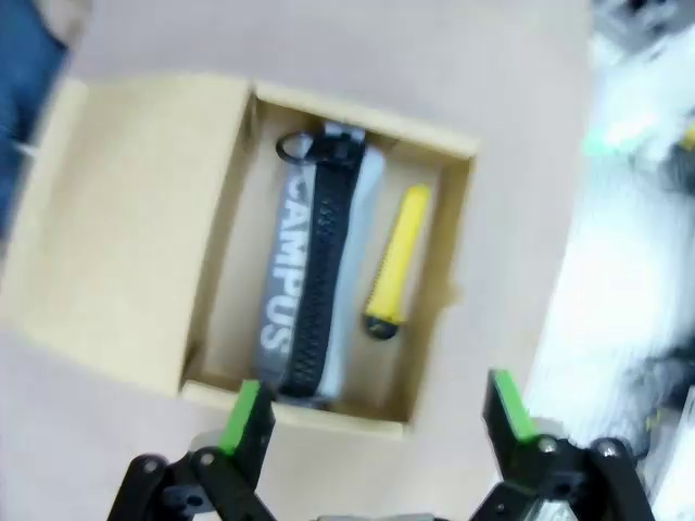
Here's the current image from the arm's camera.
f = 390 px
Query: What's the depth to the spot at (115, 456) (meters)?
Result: 0.322m
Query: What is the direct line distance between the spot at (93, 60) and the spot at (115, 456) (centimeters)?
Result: 42.7cm
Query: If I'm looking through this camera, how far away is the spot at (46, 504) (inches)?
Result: 11.5in
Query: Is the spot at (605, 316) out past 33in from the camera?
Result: yep
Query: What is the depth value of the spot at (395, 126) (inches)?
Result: 11.9in
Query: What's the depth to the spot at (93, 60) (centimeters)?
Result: 33.1cm
